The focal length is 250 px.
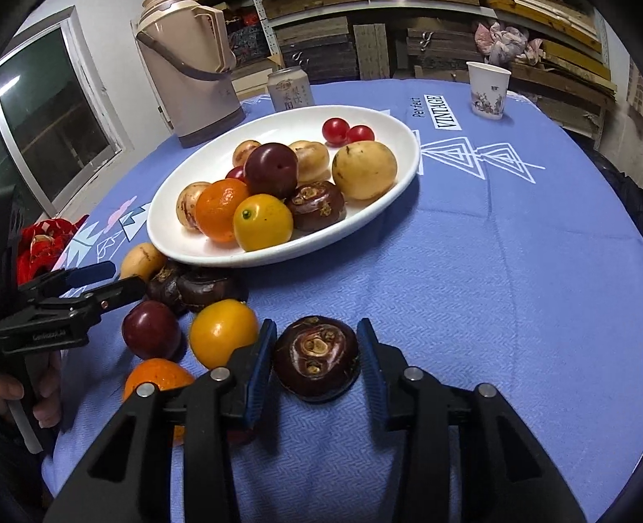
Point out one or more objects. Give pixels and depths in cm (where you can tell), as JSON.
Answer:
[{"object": "paper cup", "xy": [488, 90], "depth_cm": 24.0}, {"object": "beige thermos jug", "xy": [191, 67], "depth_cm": 29.5}, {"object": "plum", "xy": [151, 329], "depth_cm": 11.9}, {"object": "dark brown water chestnut", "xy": [316, 357]}, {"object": "orange", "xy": [158, 378], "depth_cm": 8.9}, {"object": "drink can", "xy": [288, 90], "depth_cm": 30.8}]

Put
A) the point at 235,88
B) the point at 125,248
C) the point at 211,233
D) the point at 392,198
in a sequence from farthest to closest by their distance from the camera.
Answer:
the point at 235,88 > the point at 125,248 > the point at 211,233 > the point at 392,198

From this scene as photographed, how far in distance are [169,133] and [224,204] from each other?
5.156ft

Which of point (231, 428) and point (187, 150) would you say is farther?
point (187, 150)

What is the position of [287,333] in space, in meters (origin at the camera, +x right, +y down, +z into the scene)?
(-0.015, 0.032, 0.110)

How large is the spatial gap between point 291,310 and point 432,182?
0.513 ft

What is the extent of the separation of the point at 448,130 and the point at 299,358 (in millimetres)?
309

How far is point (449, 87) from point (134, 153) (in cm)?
150.2

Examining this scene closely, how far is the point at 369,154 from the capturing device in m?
0.147

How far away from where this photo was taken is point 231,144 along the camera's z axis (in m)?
0.285

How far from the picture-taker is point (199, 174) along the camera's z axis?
26.1 cm

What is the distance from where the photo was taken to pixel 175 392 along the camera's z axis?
6.8 cm

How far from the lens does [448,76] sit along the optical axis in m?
0.861

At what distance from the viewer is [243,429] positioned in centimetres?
6.0

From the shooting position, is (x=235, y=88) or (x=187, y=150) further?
(x=235, y=88)

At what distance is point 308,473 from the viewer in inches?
3.35

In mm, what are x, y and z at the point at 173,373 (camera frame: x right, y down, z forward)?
(-69, 52, 95)

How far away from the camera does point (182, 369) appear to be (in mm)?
102
